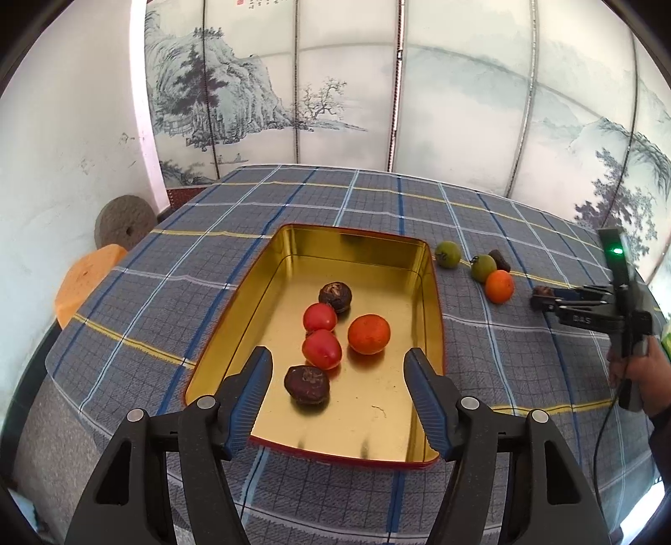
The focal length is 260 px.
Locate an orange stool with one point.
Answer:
(84, 281)

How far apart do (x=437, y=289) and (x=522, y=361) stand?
13.4 cm

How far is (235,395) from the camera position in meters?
0.08

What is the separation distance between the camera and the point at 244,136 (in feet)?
3.58

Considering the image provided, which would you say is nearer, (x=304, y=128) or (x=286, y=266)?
(x=286, y=266)

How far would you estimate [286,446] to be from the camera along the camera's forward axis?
0.12 meters

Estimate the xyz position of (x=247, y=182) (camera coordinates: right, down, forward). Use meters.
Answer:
(-0.206, -0.234, 0.539)

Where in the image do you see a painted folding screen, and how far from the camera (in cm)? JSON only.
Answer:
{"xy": [377, 92], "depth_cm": 73.6}

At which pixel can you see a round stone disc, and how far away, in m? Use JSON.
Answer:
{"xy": [123, 223], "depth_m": 1.091}

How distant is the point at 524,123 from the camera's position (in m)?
0.61

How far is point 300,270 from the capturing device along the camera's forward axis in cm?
31.2

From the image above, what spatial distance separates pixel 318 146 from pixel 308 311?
101.5cm

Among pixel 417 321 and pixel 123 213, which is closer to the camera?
pixel 417 321

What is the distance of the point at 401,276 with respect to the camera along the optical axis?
30.8 centimetres

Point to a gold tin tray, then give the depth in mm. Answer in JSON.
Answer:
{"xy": [268, 273], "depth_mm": 281}

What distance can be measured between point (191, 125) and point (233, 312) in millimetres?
1426

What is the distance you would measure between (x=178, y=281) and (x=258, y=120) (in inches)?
42.98

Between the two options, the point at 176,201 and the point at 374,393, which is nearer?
the point at 374,393

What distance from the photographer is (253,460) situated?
152 millimetres

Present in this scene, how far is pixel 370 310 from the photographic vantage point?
26.9 centimetres

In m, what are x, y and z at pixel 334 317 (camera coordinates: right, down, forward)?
(-0.002, 0.031, 0.233)
